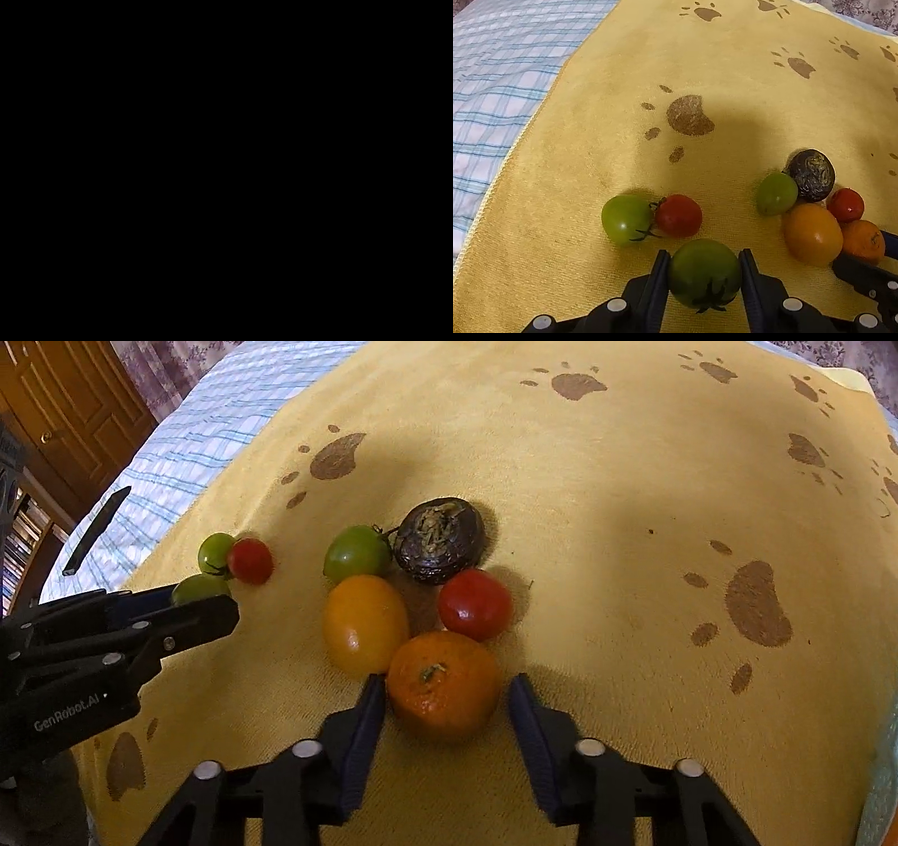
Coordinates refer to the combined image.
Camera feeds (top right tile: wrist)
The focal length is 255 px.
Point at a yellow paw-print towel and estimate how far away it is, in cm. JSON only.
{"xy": [749, 93], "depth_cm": 22.2}
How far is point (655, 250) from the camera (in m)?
0.145
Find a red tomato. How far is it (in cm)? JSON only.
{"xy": [678, 215], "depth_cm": 14.1}
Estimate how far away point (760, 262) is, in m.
0.154
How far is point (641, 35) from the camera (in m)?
0.247
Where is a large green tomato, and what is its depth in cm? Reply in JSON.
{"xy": [705, 276], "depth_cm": 10.2}
